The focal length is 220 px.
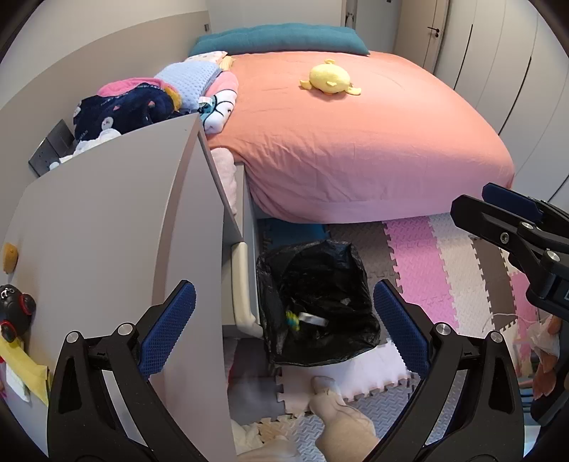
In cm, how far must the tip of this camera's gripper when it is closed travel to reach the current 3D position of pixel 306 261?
57.8

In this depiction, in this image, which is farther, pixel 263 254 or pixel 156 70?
pixel 156 70

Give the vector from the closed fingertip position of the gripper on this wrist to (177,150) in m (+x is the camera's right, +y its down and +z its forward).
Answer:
(-0.106, -0.111, 0.058)

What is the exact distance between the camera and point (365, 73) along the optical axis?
98.4 cm

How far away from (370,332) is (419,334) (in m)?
0.60

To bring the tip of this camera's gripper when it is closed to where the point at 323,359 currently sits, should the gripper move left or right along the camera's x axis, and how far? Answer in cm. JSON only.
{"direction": "right", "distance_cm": 10.7}

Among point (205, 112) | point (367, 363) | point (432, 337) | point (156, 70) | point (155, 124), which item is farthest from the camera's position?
point (156, 70)

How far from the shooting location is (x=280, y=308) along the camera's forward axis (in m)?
0.68

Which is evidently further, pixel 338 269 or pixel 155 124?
pixel 338 269

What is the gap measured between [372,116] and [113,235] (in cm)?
86.3

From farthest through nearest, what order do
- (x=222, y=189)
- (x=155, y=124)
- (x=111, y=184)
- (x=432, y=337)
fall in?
(x=222, y=189)
(x=155, y=124)
(x=111, y=184)
(x=432, y=337)

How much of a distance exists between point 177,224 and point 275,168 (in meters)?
0.52

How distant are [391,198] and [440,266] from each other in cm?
44.5

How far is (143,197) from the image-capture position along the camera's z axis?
15.9 centimetres

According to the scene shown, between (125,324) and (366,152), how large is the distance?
0.74 metres

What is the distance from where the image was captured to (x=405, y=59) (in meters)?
1.35

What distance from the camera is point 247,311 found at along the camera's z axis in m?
0.41

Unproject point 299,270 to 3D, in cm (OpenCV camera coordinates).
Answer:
(5.1, 15.0, 74.7)

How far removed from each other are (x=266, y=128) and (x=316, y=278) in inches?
22.12

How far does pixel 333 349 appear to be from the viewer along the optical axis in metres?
0.56

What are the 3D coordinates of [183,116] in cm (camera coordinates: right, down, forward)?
(-12.7, -13.9, 22.7)

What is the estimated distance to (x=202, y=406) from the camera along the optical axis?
145 mm

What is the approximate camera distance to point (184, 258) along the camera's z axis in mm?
179

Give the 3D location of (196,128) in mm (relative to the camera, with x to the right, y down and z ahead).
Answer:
(-104, -117, 223)

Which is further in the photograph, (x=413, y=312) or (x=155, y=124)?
(x=155, y=124)

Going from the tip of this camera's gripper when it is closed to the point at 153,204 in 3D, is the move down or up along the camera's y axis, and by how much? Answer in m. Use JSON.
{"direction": "up", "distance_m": 0.053}

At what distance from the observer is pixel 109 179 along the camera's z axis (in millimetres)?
176
